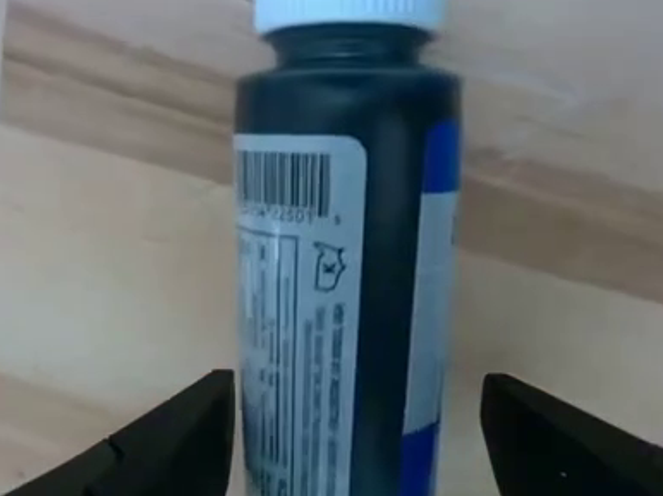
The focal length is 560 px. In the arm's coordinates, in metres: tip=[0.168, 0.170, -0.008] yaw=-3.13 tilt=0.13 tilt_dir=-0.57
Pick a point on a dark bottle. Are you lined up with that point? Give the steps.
Dark bottle: at (344, 282)
Spot straight below the gripper: (362, 395)
Error right in the picture ≈ -0.004 m
Error up in the picture ≈ 0.029 m
Picture right, in the arm's axes = (cos(yaw), sin(yaw)) = (cos(-3.13), sin(-3.13)) = (-1.000, -0.012)
Picture up, in the arm's axes = (-sin(yaw), cos(yaw)) = (0.012, -1.000)
Move = error right × picture right + error up × picture up = -0.004 × (-1.000, -0.012) + 0.029 × (0.012, -1.000) = (0.004, -0.029) m
Goal = tip + move = (0.168, 0.170) + (0.004, -0.029) = (0.172, 0.141) m
Length of the move = √(0.004² + (-0.029)²) = 0.029 m
Lined up (within 0.02 m)? 0.029 ≥ 0.02, so no
